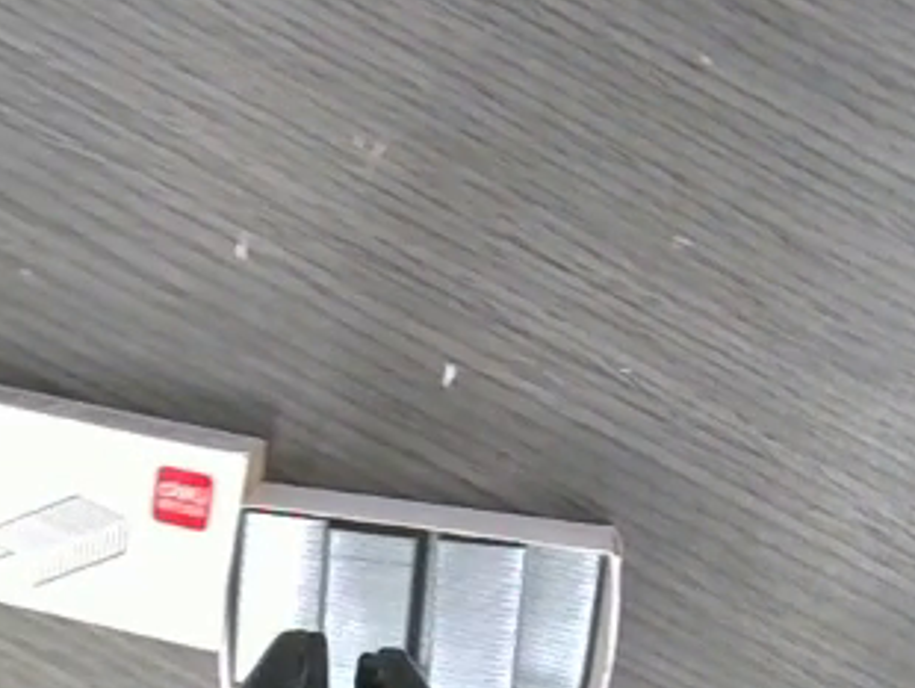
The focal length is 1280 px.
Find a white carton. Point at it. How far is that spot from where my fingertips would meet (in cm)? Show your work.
Where the fingertips would meet: pixel (335, 668), depth ≈ 14.9 cm
White carton: pixel (54, 506), depth ≈ 18.2 cm
Ahead = object depth - fingertip depth = 18.2 - 14.9 = 3.3 cm
Right of the fingertips ≈ -4.1 cm
Down from the fingertips ≈ -1.9 cm
Total distance = √(ahead² + right² + down²) = √(3.3² + (-4.1)² + (-1.9)²) = 5.6 cm
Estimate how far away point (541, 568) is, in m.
0.179
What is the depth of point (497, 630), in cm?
18.1
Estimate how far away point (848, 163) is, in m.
0.169
